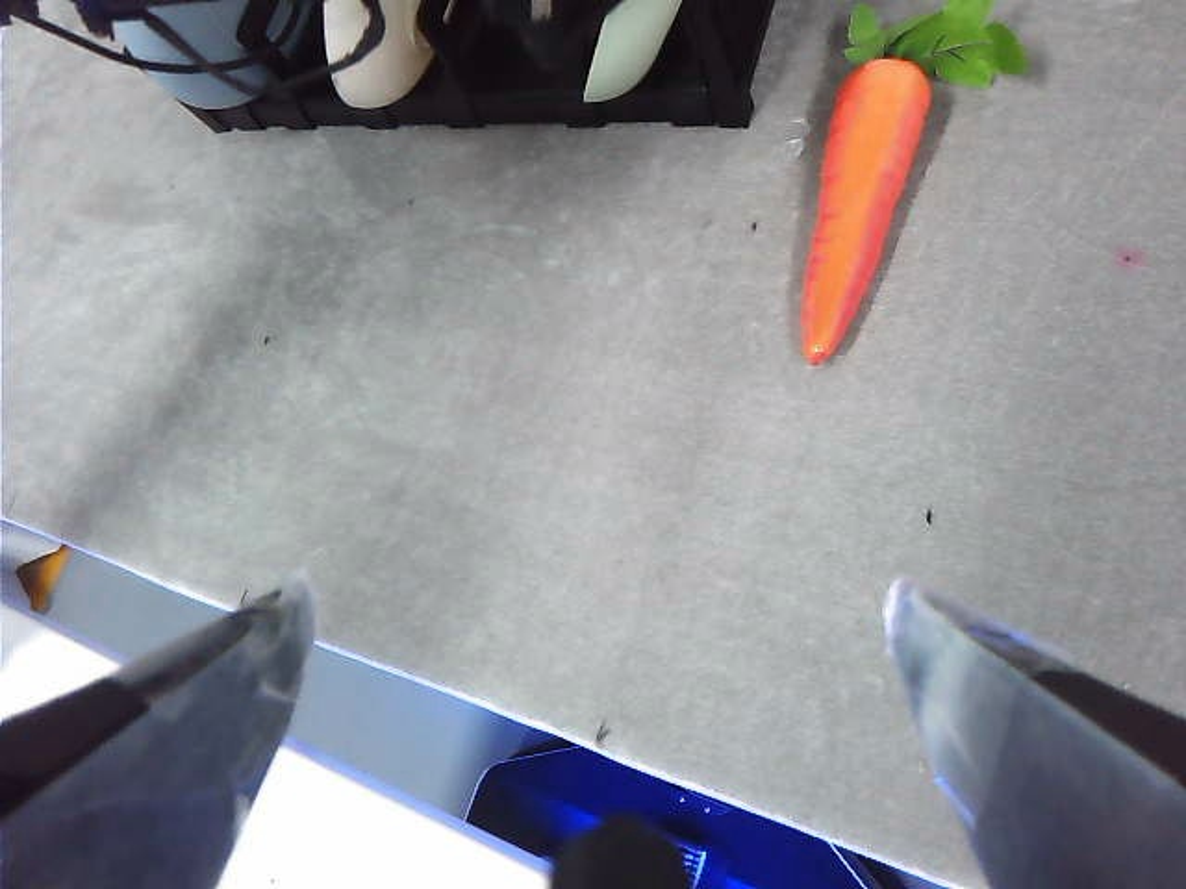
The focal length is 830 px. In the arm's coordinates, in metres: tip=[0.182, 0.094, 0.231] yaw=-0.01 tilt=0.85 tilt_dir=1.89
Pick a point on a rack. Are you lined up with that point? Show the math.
Rack: at (480, 65)
Going straight down, the gripper lands at: (799, 733)
Offset right in the picture ≈ -0.147 m
Offset up in the picture ≈ 0.369 m
Picture right, in the arm's axes = (cos(yaw), sin(yaw)) = (cos(-0.01), sin(-0.01)) = (1.000, -0.010)
Picture up, in the arm's axes = (-sin(yaw), cos(yaw)) = (0.010, 1.000)
Move = offset right · picture right + offset up · picture up = -0.147 · (1.000, -0.010) + 0.369 · (0.010, 1.000) = (-0.143, 0.370) m
New position = tip + move = (0.182, 0.094) + (-0.143, 0.370) = (0.039, 0.464) m
Distance to move = √((-0.143)² + 0.370²) = 0.397 m
Lined up (within 0.02 m)? 0.397 ≥ 0.02, so no
